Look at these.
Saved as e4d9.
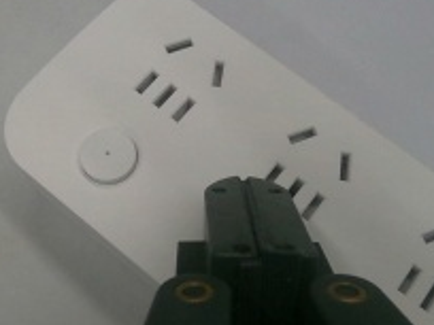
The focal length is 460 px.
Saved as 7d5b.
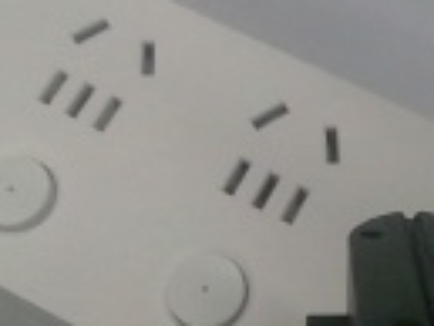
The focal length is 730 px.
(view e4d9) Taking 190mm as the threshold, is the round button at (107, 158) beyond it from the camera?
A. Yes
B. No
B
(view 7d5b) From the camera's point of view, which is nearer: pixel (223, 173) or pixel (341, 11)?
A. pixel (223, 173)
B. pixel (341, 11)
A
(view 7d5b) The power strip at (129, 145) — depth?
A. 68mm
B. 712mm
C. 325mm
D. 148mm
D
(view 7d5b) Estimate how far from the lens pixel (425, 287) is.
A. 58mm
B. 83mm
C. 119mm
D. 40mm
B
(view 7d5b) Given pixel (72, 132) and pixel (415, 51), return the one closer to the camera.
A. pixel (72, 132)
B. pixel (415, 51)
A
